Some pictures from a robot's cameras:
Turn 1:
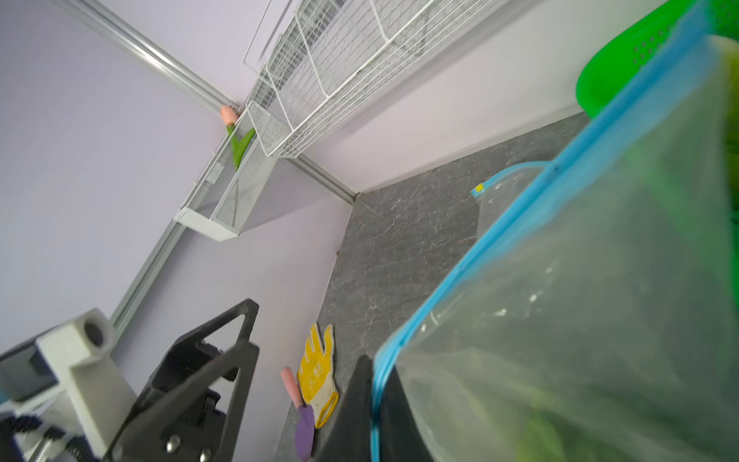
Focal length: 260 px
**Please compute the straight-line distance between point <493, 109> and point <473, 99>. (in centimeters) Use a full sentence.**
Between point <493, 109> and point <473, 99>, the distance is 4 centimeters.

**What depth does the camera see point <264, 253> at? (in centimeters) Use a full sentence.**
Point <264, 253> is at a depth of 69 centimeters.

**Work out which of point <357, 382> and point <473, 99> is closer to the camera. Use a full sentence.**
Between point <357, 382> and point <473, 99>, the one that comes first in depth is point <357, 382>.

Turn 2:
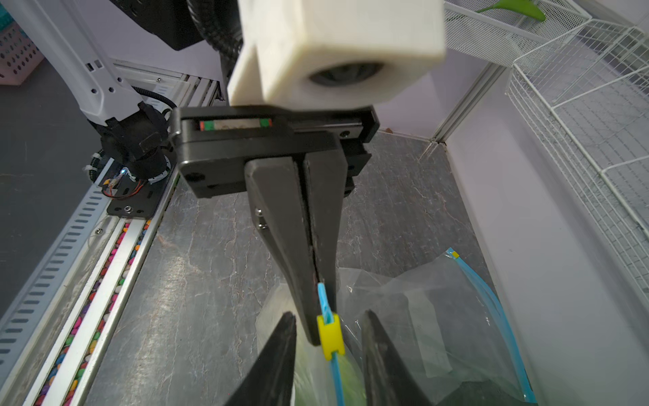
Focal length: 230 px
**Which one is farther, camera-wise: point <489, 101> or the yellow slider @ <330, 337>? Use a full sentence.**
Seen from the camera, of point <489, 101> and the yellow slider @ <330, 337> the further one is point <489, 101>.

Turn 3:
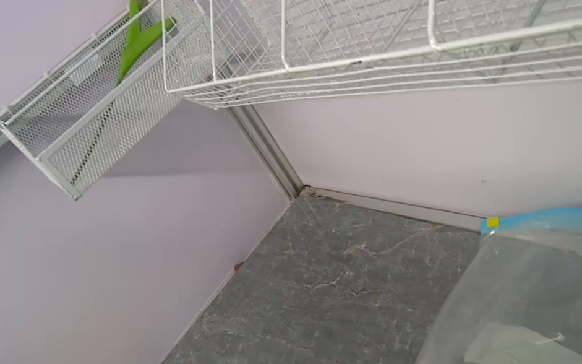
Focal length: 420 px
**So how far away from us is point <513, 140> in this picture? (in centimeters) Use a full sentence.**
Measured from the camera, point <513, 140> is 43 centimeters away.

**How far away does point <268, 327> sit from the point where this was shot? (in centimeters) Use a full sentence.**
Point <268, 327> has a depth from the camera of 57 centimeters.

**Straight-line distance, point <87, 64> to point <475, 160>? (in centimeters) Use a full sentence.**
The distance separating point <87, 64> and point <475, 160> is roughly 51 centimeters.

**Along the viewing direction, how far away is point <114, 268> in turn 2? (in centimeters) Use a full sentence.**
Measured from the camera, point <114, 268> in turn 2 is 37 centimeters away.

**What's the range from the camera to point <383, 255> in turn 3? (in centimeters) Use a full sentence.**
Point <383, 255> in turn 3 sits 55 centimeters from the camera.

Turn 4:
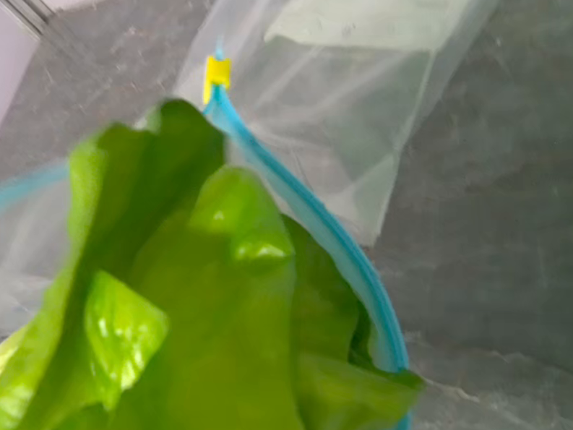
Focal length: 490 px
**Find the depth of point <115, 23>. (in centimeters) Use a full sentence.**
The camera is separated from point <115, 23> by 54 centimeters.

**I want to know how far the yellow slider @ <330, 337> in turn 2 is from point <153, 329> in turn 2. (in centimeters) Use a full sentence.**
The vector from the yellow slider @ <330, 337> in turn 2 to point <153, 329> in turn 2 has a length of 38 centimeters.

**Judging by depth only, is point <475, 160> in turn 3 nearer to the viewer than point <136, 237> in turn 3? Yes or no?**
Yes

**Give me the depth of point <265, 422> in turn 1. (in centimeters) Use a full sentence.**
The camera's distance to point <265, 422> in turn 1 comes out to 61 centimeters.

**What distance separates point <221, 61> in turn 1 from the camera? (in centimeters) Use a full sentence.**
The estimated depth of point <221, 61> in turn 1 from the camera is 57 centimeters.

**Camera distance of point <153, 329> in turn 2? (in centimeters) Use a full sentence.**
The distance between the lens and point <153, 329> in turn 2 is 34 centimeters.

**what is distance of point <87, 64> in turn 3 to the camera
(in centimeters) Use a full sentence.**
Point <87, 64> in turn 3 sits 58 centimeters from the camera.

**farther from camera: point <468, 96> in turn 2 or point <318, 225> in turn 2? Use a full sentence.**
Of point <468, 96> in turn 2 and point <318, 225> in turn 2, the camera is farther from point <468, 96> in turn 2.

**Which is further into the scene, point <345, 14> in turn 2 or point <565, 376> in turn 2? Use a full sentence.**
Of the pair point <345, 14> in turn 2 and point <565, 376> in turn 2, the one farther out is point <565, 376> in turn 2.

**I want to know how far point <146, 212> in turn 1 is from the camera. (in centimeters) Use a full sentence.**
The camera is separated from point <146, 212> in turn 1 by 54 centimeters.

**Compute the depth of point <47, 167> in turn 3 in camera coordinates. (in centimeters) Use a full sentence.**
The camera sees point <47, 167> in turn 3 at a depth of 45 centimeters.

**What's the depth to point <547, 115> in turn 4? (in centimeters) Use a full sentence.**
Along the camera's viewing axis, point <547, 115> in turn 4 is 29 centimeters out.

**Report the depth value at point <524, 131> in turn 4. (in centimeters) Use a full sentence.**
Point <524, 131> in turn 4 has a depth from the camera of 29 centimeters.

